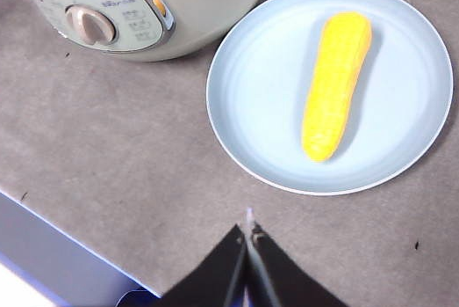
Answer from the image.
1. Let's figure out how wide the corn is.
3.2 cm
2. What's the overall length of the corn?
13.1 cm
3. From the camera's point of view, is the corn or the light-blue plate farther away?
The light-blue plate
